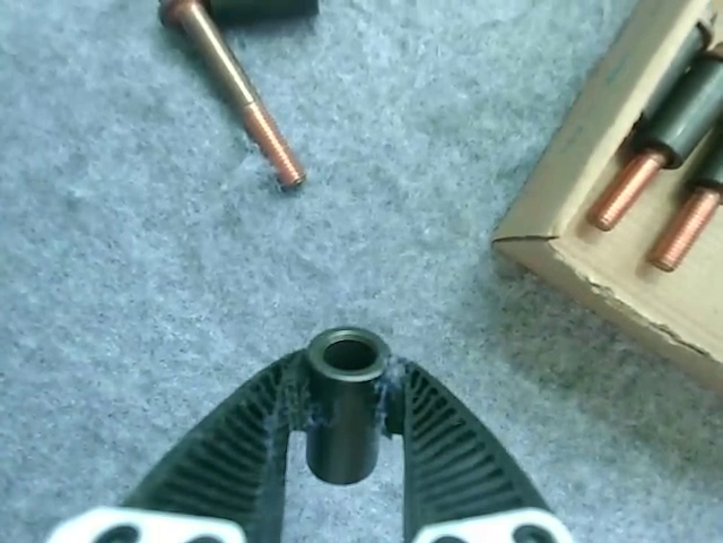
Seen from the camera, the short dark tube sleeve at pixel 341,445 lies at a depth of 12 cm.
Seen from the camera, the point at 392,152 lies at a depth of 18 cm.
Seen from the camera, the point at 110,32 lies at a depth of 17 cm.
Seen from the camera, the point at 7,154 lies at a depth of 17 cm.
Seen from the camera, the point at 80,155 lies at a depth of 17 cm.
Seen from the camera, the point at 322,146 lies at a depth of 18 cm.
